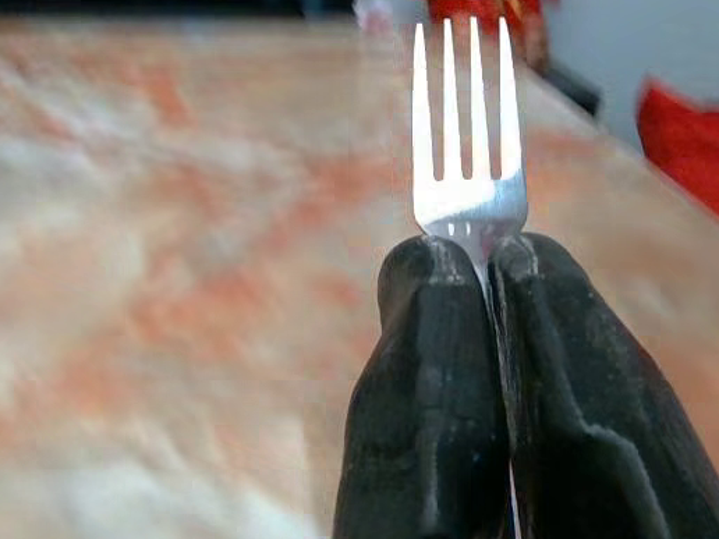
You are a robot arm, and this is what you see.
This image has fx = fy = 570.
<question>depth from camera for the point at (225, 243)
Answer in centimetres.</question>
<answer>Around 32.7 cm</answer>
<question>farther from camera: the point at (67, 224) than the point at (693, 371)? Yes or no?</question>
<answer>Yes</answer>
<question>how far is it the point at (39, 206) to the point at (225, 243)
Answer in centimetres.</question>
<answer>Around 12.3 cm</answer>
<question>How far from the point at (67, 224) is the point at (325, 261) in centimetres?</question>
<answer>Around 15.5 cm</answer>
